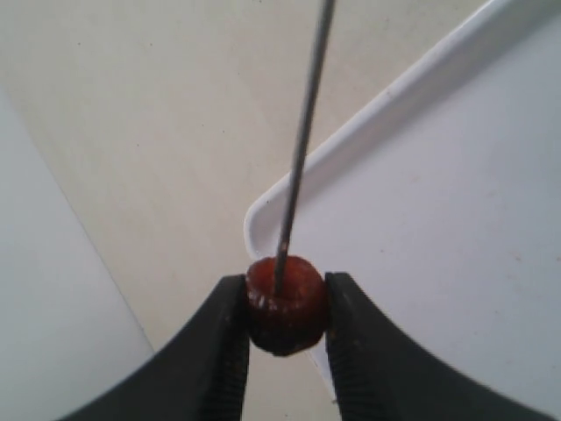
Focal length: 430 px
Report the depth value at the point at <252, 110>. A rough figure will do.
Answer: 27 cm
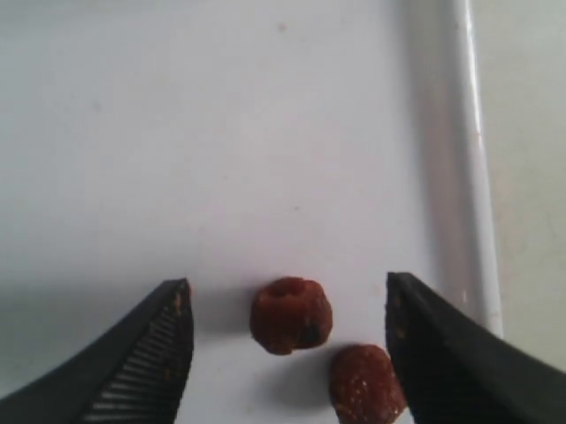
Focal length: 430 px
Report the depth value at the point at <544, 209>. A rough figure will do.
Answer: 17 cm
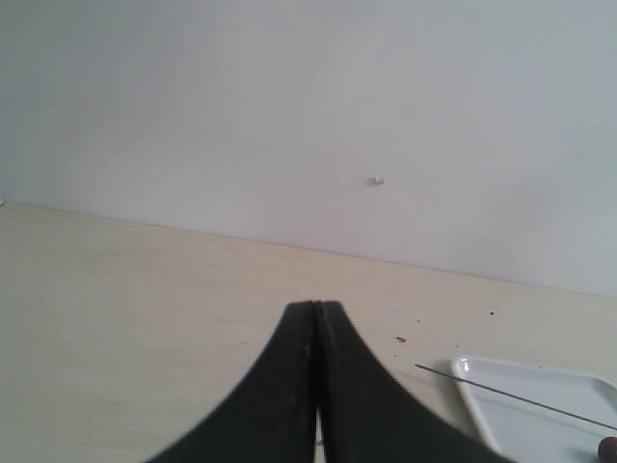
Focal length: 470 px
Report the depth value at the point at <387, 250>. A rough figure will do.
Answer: 73 cm
